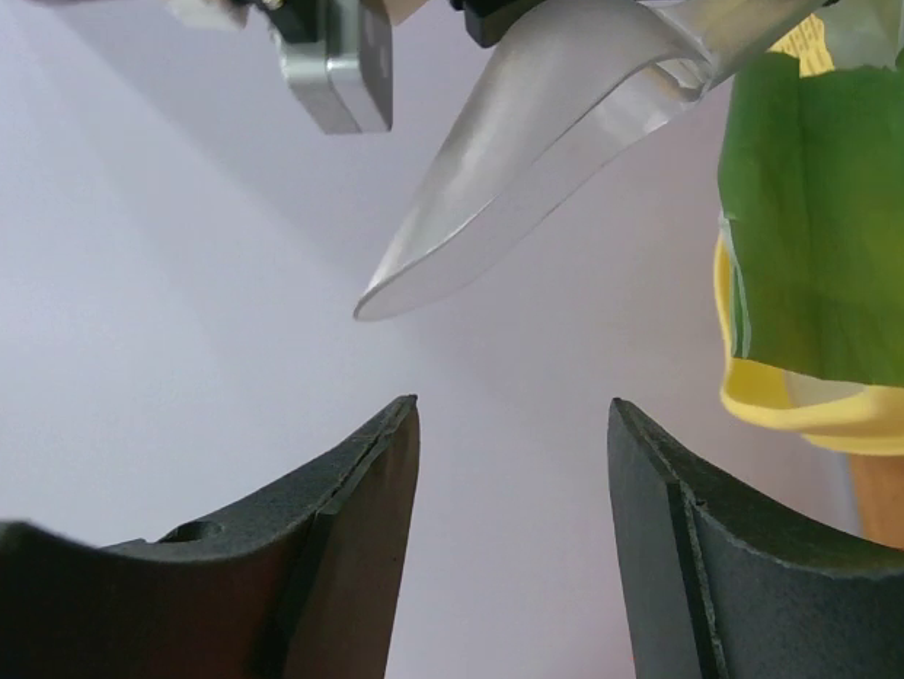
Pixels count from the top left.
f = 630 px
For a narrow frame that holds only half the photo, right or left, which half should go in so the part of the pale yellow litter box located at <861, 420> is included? right
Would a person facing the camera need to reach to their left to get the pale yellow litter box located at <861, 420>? yes
